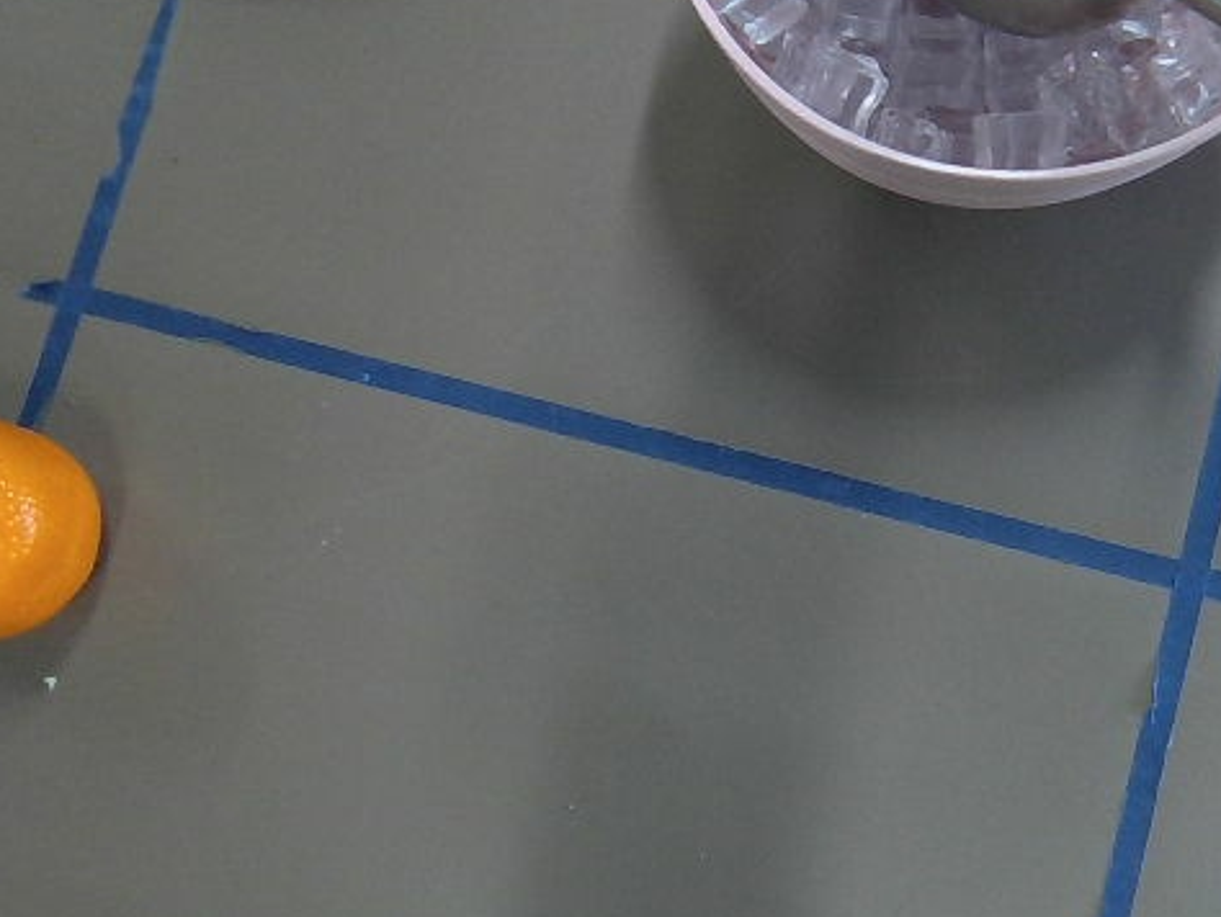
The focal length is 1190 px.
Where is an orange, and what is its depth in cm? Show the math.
Location: (21, 498)
Endpoints: (25, 431), (25, 629)
Span in pixels = 629 - 431 = 198 px
Real span ~ 6.4 cm
Distance = focal length * real span / span in pixels = 1190 * 6.4 / 198 = 38.5 cm
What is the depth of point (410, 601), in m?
0.402
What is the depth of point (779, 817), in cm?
38.6
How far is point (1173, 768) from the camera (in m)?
0.381
